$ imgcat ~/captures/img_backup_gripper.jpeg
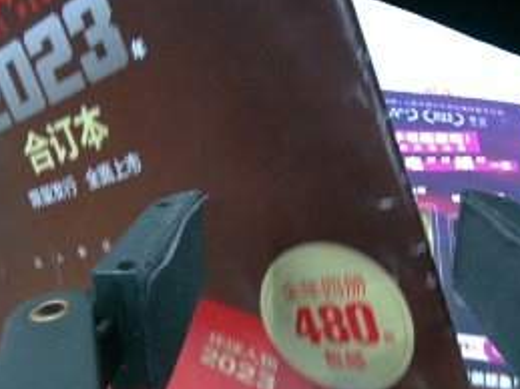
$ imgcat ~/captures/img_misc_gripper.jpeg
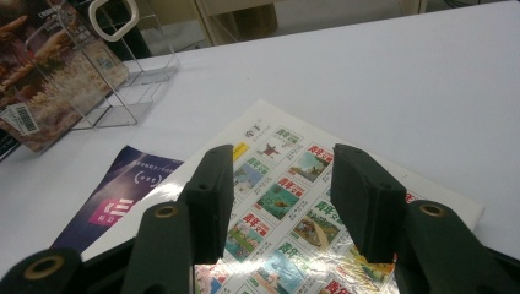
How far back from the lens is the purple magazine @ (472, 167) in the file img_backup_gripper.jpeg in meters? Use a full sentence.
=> In camera coordinates, the purple magazine @ (472, 167) in the file img_backup_gripper.jpeg has a depth of 0.267 metres.
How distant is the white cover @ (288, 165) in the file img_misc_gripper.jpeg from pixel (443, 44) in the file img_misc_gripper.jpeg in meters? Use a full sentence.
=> Measured point to point, pixel (443, 44) in the file img_misc_gripper.jpeg and the white cover @ (288, 165) in the file img_misc_gripper.jpeg are 0.241 metres apart.
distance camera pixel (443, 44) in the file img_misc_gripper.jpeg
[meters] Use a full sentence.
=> From the lens, pixel (443, 44) in the file img_misc_gripper.jpeg is about 0.295 metres away.
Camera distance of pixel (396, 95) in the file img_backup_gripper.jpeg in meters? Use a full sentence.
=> Looking through the camera, pixel (396, 95) in the file img_backup_gripper.jpeg is about 0.327 metres away.
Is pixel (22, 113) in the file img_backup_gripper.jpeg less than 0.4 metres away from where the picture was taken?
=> yes
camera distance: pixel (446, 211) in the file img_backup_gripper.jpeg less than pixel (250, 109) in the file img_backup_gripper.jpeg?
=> no
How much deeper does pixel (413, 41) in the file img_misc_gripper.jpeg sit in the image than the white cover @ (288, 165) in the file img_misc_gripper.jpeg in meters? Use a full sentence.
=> The extra depth of pixel (413, 41) in the file img_misc_gripper.jpeg over the white cover @ (288, 165) in the file img_misc_gripper.jpeg is 0.109 metres.
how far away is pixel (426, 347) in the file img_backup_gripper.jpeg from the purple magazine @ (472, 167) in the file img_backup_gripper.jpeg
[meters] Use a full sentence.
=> The distance from the purple magazine @ (472, 167) in the file img_backup_gripper.jpeg to pixel (426, 347) in the file img_backup_gripper.jpeg is 0.191 metres.
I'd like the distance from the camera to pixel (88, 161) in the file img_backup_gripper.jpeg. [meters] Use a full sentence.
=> From the look of it, pixel (88, 161) in the file img_backup_gripper.jpeg is 0.166 metres from the camera.
